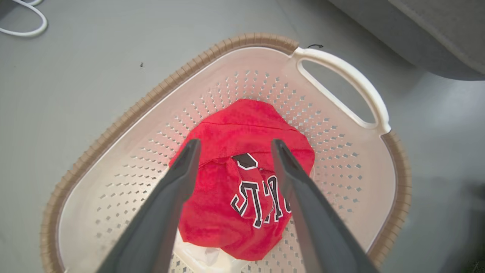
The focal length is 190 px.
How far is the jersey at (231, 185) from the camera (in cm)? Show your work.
True span ≈ 20.5 cm
Edges: (204, 247), (268, 103)
Apparent span = √((268 − 204)² + (247 − 103)²) = 158 px
Distance = focal length × true span ÷ apparent span = 190 × 20.5 ÷ 158 = 24.7 cm
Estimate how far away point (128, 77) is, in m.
0.329
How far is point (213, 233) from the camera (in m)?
0.219
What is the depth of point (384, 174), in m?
0.170
